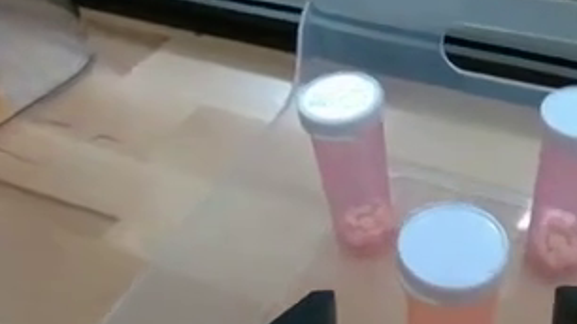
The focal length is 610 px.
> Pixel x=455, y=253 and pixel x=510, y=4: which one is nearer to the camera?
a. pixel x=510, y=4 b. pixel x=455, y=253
b.
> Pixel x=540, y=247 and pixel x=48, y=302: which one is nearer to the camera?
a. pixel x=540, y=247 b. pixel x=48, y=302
a.
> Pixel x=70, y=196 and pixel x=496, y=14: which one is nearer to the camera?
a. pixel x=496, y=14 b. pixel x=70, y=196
a.
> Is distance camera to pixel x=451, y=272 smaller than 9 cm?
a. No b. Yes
a.
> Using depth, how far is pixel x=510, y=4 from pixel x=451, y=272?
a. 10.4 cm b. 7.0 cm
a.
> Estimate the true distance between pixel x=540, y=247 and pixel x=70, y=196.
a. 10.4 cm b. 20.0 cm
b.
